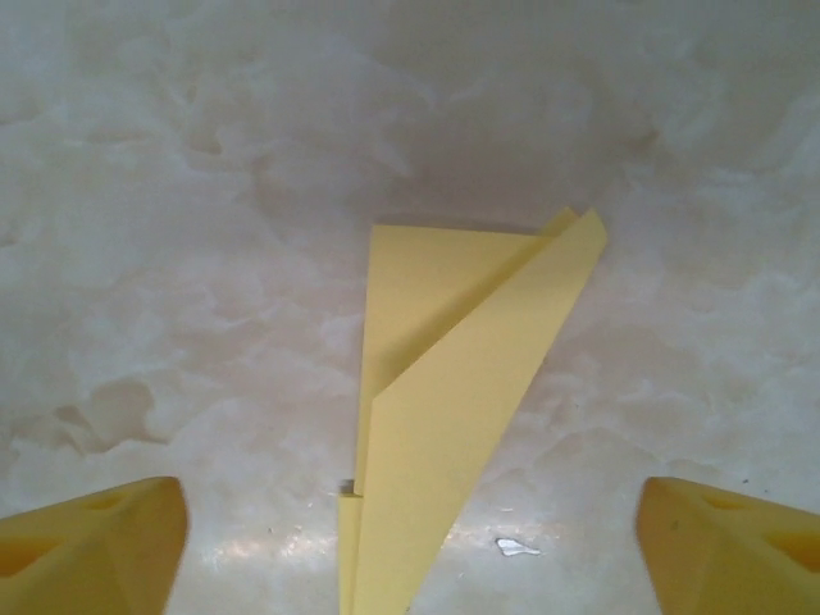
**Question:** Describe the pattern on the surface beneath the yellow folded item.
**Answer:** The surface has a mottled, marble-like pattern in pale and beige-grey tones.

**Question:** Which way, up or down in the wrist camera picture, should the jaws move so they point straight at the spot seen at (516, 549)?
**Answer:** Down

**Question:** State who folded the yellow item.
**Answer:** Can't tell from the photo.

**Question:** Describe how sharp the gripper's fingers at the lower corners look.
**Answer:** The gripper's fingers look blurry and out of focus.

